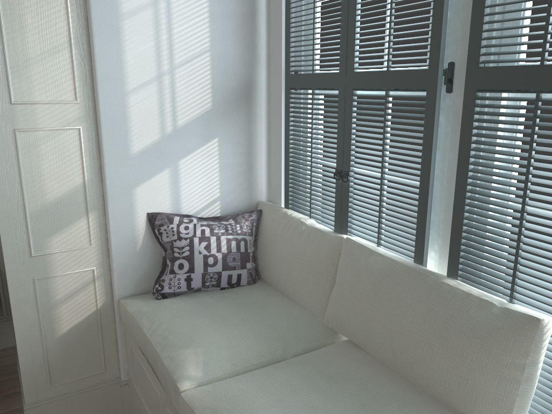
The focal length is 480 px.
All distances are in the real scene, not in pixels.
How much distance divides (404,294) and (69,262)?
1382 mm

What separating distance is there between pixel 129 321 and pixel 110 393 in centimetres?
49

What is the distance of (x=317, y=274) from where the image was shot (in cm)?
189

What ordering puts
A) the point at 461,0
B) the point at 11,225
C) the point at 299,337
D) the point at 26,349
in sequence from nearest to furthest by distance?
the point at 461,0
the point at 299,337
the point at 11,225
the point at 26,349

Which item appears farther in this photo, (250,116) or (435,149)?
(250,116)

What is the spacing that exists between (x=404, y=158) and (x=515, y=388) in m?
0.74

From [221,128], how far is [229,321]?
89 cm

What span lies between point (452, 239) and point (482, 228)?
110 millimetres

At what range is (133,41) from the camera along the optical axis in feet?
6.35

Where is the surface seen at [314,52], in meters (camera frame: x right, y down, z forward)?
(0.15, -0.62, 1.92)

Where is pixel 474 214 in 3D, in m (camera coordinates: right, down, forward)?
(0.57, 0.02, 1.36)

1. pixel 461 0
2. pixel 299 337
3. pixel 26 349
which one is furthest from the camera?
pixel 26 349

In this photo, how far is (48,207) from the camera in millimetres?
1939

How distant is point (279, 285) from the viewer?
2.10 metres

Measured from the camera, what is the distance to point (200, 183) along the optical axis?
2218 mm

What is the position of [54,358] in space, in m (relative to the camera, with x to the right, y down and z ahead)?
(-0.96, 0.66, 2.08)

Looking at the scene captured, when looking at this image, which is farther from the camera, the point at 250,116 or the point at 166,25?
the point at 250,116

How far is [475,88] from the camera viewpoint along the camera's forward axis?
4.30ft

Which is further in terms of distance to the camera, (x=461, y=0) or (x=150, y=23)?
(x=150, y=23)

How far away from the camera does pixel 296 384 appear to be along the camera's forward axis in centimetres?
147

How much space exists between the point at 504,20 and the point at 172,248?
1498 millimetres

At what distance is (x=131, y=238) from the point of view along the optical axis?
6.90 ft

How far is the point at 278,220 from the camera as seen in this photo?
7.18ft
